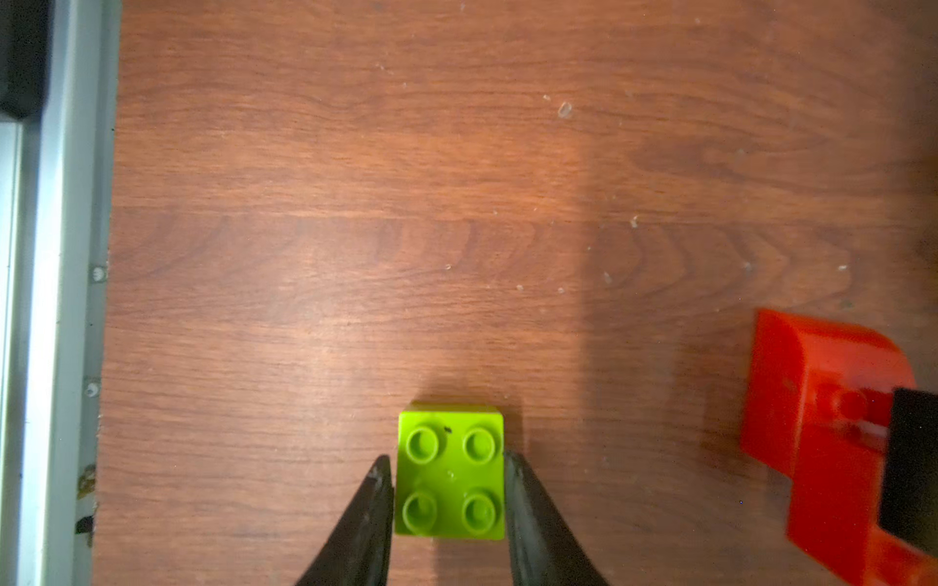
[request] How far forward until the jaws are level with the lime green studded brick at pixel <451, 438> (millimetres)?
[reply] 5 millimetres more.
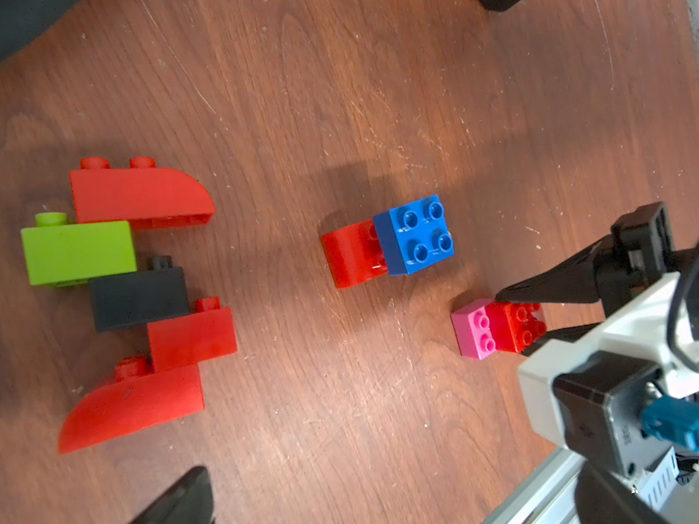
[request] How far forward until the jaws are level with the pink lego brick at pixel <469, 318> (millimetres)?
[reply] 150 millimetres more.
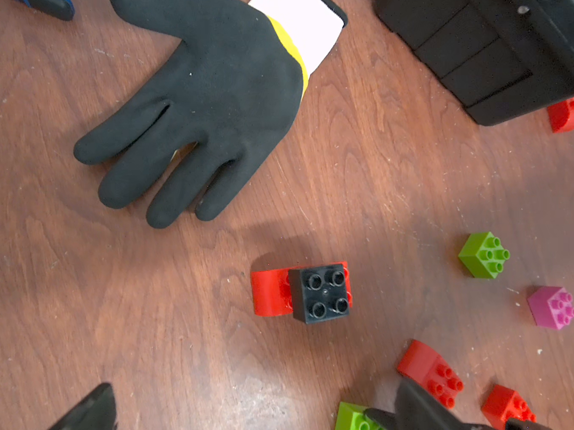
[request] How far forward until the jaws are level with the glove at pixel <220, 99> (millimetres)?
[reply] 177 millimetres more.
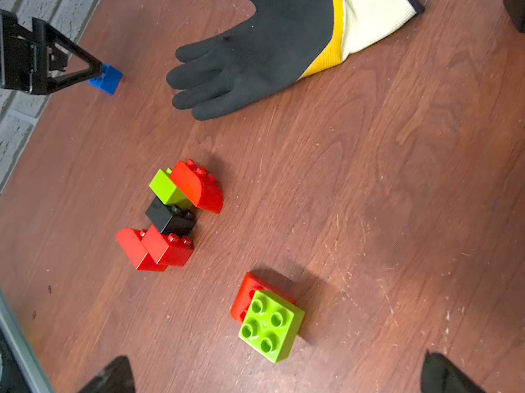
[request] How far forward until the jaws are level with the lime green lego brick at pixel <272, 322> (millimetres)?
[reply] 81 millimetres more.
